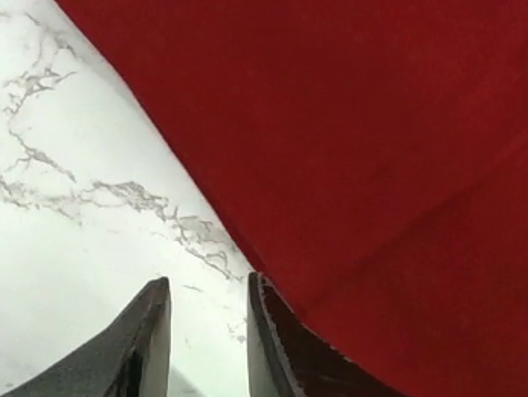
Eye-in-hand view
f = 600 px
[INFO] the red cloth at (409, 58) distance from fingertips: 12.8cm.
